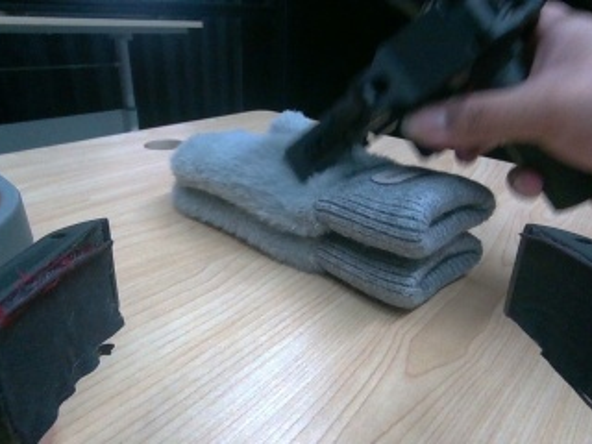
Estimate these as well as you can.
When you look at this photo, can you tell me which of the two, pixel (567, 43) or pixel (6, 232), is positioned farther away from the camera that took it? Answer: pixel (567, 43)
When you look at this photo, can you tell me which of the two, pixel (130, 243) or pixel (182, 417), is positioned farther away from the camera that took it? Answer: pixel (130, 243)
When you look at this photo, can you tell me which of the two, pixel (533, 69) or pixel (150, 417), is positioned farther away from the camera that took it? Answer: pixel (533, 69)
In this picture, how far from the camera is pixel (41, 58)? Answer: 154.8 centimetres
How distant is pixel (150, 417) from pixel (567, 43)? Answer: 22.8 centimetres
